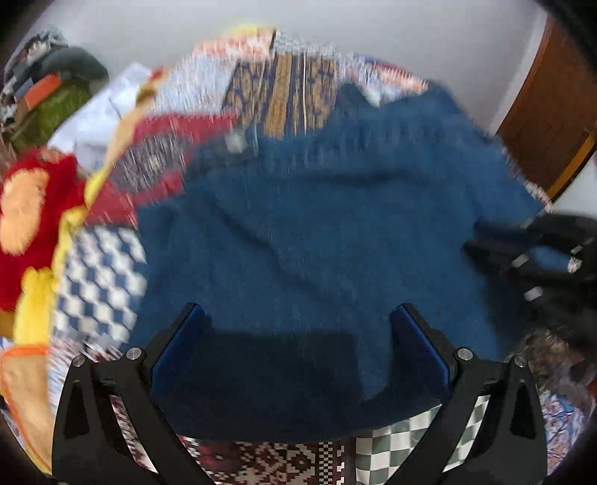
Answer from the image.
blue denim jacket in view ... Yes.
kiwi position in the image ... Can't see any kiwi.
